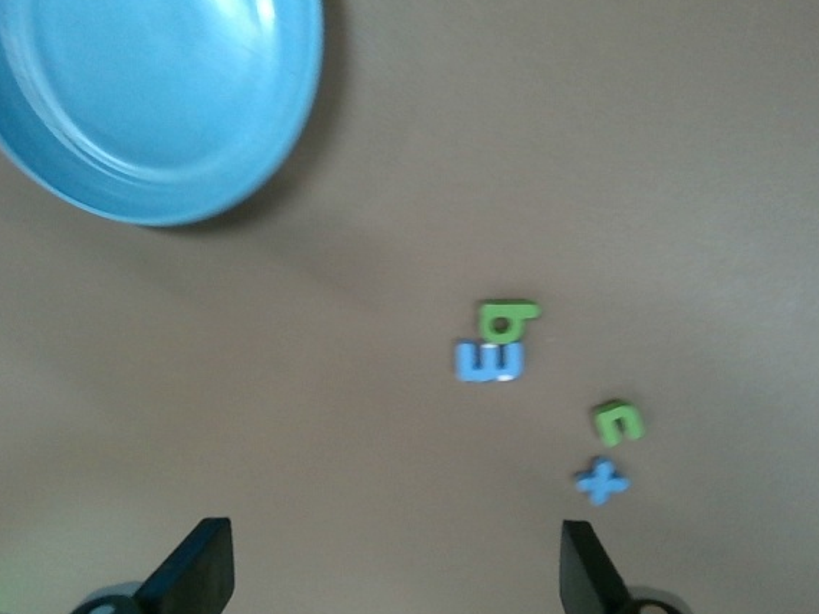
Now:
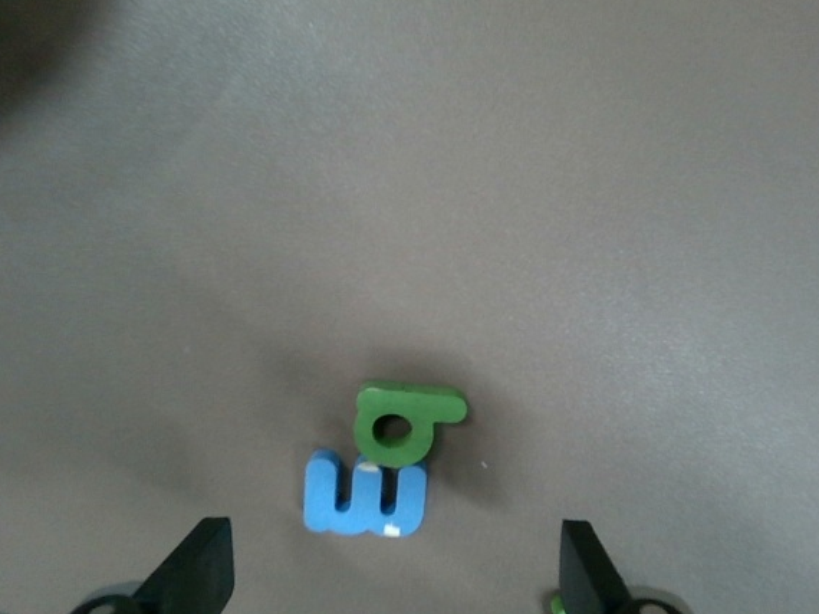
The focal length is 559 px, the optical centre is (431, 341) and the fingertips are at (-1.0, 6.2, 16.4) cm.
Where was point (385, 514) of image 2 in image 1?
[501, 369]
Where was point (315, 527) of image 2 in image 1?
[463, 379]
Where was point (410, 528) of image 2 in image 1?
[515, 375]
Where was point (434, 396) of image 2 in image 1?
[522, 304]
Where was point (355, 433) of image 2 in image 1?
[480, 329]
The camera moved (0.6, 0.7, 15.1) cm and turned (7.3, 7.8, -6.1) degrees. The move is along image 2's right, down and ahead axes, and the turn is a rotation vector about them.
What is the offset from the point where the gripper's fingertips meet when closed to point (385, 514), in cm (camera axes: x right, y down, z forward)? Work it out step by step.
Same point in image 1: (501, 369)
Lens distortion: small
Corrected for the turn = (501, 369) rotated by (-7.3, -7.8, 6.1) degrees = (418, 444)
Shift in y = 444 - 514 = -70 px
Pixels from centre = 444 - 341 = 103 px
Depth = (focal length * move down - pixels from centre * move ahead) / shift = (559 * 0.7 - 103 * 15.1) / (-70) = (391.3 - 1555.3) / (-70) = -1164 / (-70) = 16.6 cm
Right of the camera = (x - centre x) * depth / focal length = (385 - 431) * 16.6 / 559 = -1.4 cm
Down from the camera = (y - centre y) * depth / focal length = (514 - 341) * 16.6 / 559 = 5.1 cm
From the fingertips = (right, down, depth) - fingertips = (-1.4, 5.1, 16.6) - (-1.0, 6.2, 16.4) = (-0.4, -1.1, 0.2) cm
Would the fingertips close on that exact spot? yes
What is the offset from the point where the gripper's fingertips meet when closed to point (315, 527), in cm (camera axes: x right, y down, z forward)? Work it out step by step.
Same point in image 1: (463, 379)
Lens distortion: small
Corrected for the turn = (463, 379) rotated by (-7.3, -7.8, 6.1) degrees = (379, 451)
Shift in y = 451 - 527 = -76 px
Pixels from centre = 451 - 341 = 110 px
Depth = (focal length * move down - pixels from centre * move ahead) / shift = (559 * 0.7 - 110 * 15.1) / (-76) = (391.3 - 1661) / (-76) = -1269.7 / (-76) = 16.7 cm
Right of the camera = (x - centre x) * depth / focal length = (315 - 431) * 16.7 / 559 = -3.5 cm
Down from the camera = (y - centre y) * depth / focal length = (527 - 341) * 16.7 / 559 = 5.6 cm
From the fingertips = (right, down, depth) - fingertips = (-3.5, 5.6, 16.7) - (-1.0, 6.2, 16.4) = (-2.5, -0.6, 0.3) cm
Would the fingertips close on that exact spot? maybe
